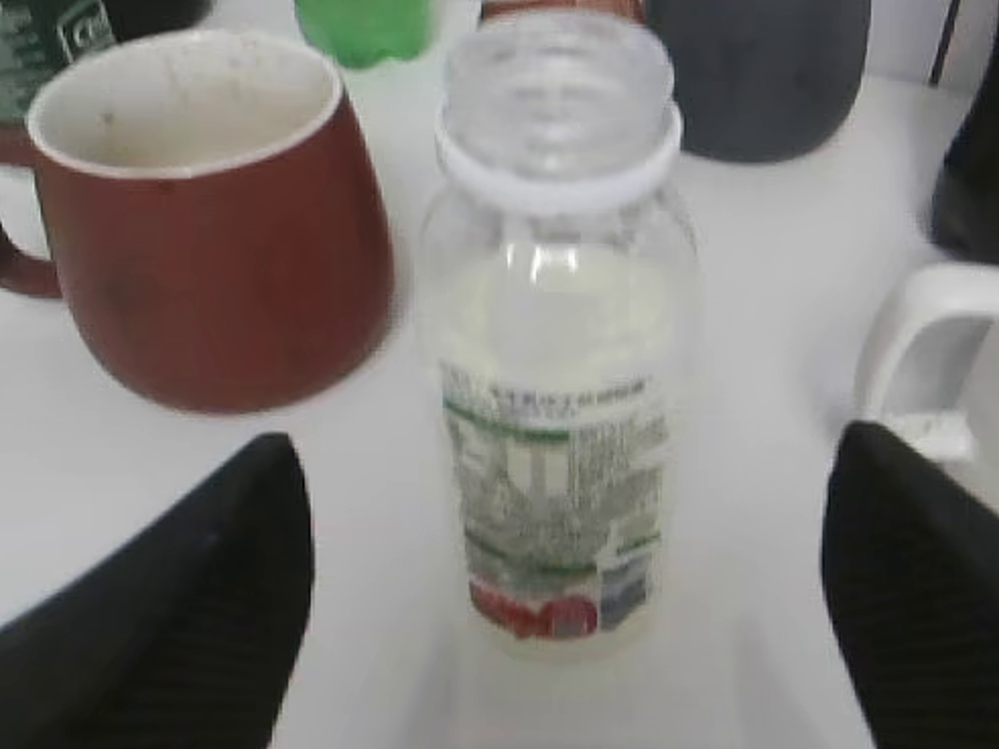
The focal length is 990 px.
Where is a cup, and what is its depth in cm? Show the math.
Position in the image: (177, 149)
Endpoints: (115, 50), (235, 410)
Apparent span = √((235 − 115)² + (410 − 50)²) = 379 px
Actual span ≈ 10.4 cm
Distance = focal length × actual span / apparent span = 990 × 10.4 / 379 = 27.2 cm
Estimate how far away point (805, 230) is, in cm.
34.9
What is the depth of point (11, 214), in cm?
34.2
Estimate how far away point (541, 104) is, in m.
0.15
